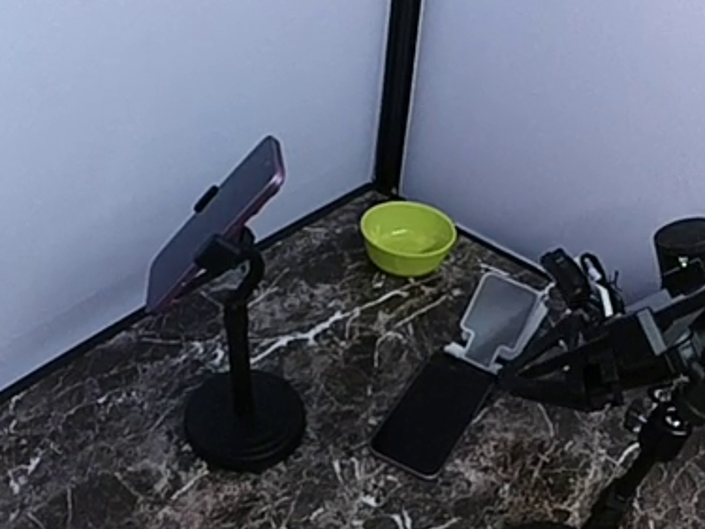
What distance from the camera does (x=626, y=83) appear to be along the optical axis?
0.681 m

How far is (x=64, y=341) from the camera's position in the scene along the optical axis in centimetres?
64.4

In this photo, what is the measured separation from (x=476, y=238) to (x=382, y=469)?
41.3 centimetres

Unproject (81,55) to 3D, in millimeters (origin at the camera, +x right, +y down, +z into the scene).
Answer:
(-242, -188, 525)

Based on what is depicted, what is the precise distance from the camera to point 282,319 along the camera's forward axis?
2.293ft

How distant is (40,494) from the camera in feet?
1.622

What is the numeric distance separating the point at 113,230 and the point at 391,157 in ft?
1.507

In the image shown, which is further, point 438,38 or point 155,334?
point 438,38

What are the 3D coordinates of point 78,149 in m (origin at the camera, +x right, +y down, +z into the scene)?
(-0.258, -0.109, 0.565)

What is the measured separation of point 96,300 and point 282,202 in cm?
28.2

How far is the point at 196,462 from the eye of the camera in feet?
1.777

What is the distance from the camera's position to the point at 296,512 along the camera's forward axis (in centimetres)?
50.9

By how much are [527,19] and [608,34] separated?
10.6 centimetres

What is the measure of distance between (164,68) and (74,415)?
34.8 centimetres

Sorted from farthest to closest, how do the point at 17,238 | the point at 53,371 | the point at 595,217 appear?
the point at 595,217 → the point at 53,371 → the point at 17,238

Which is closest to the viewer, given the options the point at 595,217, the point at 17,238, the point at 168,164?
the point at 17,238

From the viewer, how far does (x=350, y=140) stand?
895 mm

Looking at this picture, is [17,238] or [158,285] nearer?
[158,285]

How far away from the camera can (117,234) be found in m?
0.647

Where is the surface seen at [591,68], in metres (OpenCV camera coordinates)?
(0.281, -0.232, 0.705)

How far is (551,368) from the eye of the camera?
48.4 centimetres

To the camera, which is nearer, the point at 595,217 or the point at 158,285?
the point at 158,285

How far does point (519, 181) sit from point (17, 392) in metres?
0.666
